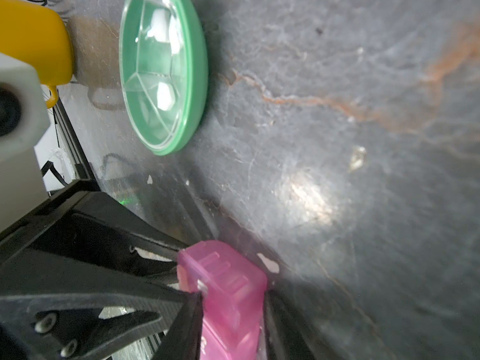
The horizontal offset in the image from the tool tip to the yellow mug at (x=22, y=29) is 22.6 cm to the left.
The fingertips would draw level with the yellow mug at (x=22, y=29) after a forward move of 20.2 cm.
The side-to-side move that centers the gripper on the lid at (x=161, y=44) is 3.6 cm to the left.
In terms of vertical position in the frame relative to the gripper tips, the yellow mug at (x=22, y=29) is further up.
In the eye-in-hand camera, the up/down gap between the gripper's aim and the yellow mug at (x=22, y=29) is 12.0 cm up.
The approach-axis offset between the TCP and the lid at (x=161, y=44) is 5.8 cm.
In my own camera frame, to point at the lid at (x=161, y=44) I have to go up.
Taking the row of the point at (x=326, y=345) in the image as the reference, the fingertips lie above it.
